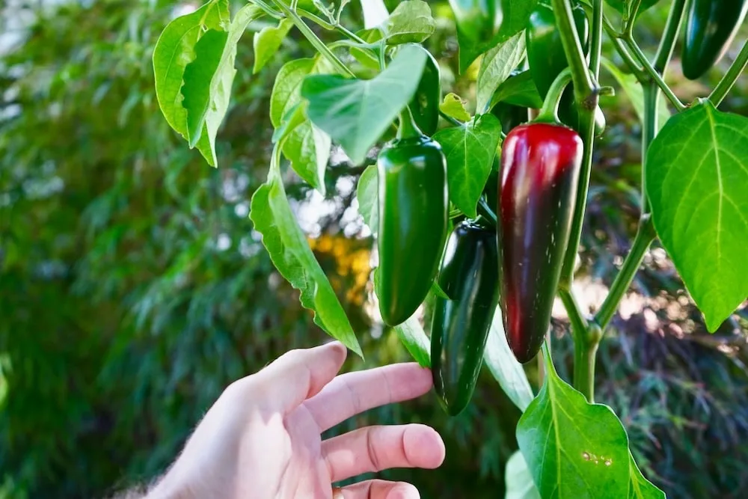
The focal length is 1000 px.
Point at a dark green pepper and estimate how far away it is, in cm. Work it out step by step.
Location: (409, 221)
Opposite edges: (400, 322), (409, 113)
Size in the image = √((409 − 400)² + (322 − 113)²) = 209 px
Actual size ≈ 9.2 cm
Distance = focal length × actual size / size in the image = 1000 × 9.2 / 209 = 44.0 cm
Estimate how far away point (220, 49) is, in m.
0.48
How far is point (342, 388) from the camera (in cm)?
64.9
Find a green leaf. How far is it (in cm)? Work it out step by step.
Location: (298, 257)
Opposite edges: (260, 187), (362, 356)
Size in the image = √((362 − 260)² + (356 − 187)²) = 197 px
Actual size ≈ 8.7 cm
Distance = focal length × actual size / size in the image = 1000 × 8.7 / 197 = 44.2 cm
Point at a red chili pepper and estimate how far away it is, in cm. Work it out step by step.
Location: (535, 226)
Opposite edges: (521, 360), (544, 123)
Size in the image = √((544 − 521)² + (360 − 123)²) = 238 px
Actual size ≈ 10.6 cm
Distance = focal length × actual size / size in the image = 1000 × 10.6 / 238 = 44.5 cm
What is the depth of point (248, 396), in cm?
57.1
